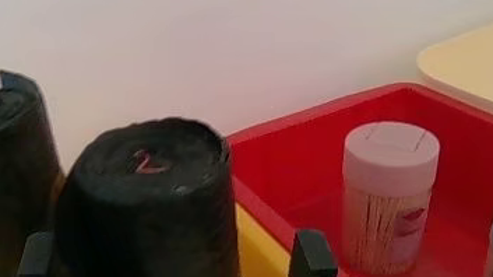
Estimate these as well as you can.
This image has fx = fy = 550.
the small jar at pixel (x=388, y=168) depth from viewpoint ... 29.4 cm
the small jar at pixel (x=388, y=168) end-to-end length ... 9.1 cm
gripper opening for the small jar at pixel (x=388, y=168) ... 4.6 cm
